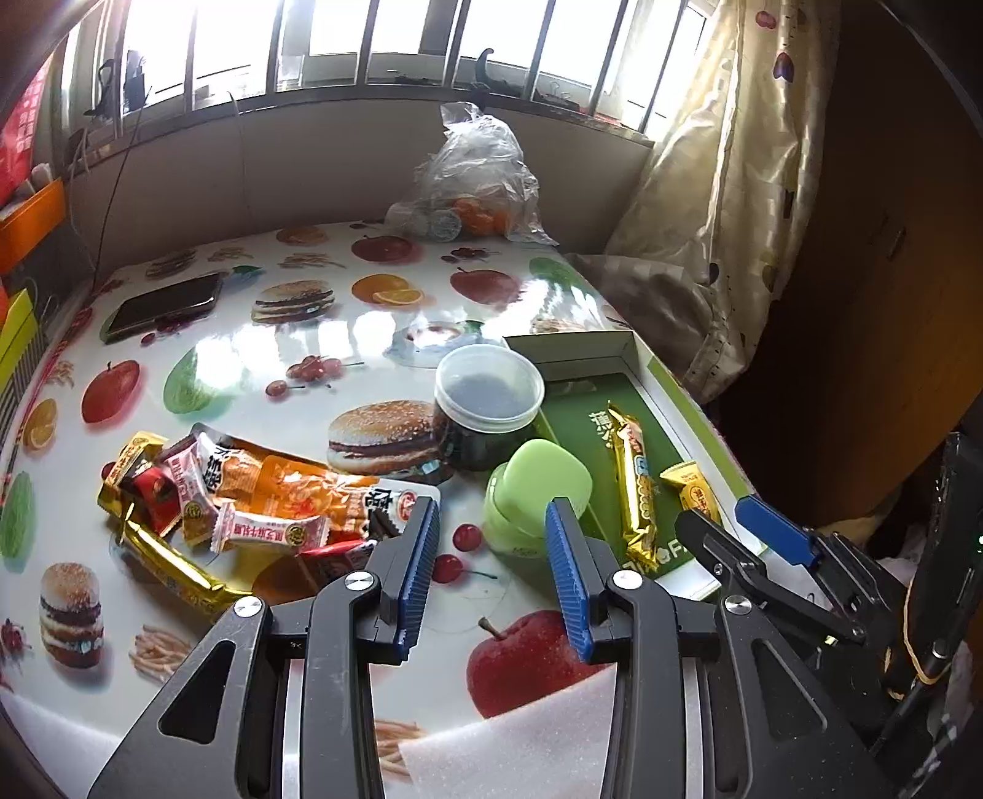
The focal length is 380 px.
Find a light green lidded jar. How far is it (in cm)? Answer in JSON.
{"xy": [537, 491], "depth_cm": 18.7}
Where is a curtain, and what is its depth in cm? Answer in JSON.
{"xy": [725, 215], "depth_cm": 50.3}
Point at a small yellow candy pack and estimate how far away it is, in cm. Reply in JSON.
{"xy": [698, 491], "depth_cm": 25.5}
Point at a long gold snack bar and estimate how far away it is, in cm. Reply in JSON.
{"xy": [632, 472], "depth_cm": 25.4}
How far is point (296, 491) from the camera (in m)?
0.214
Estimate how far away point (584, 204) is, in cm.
66.1
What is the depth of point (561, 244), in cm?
71.7
